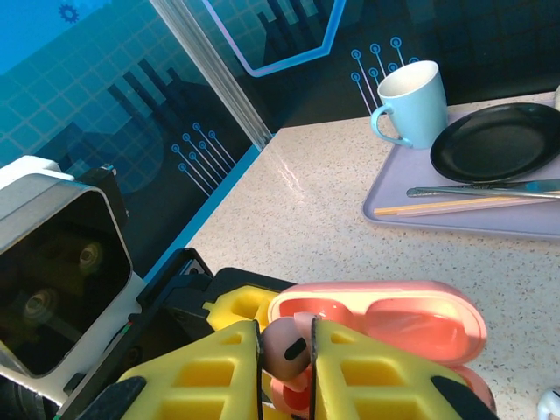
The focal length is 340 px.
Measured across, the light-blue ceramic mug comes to 3.5 inches.
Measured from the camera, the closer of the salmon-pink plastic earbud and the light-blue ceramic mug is the salmon-pink plastic earbud.
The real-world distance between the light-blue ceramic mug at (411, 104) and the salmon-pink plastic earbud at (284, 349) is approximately 17.6 inches.
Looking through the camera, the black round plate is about 17.0 inches away.
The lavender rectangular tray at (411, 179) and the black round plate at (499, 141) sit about 4.5 inches from each other.
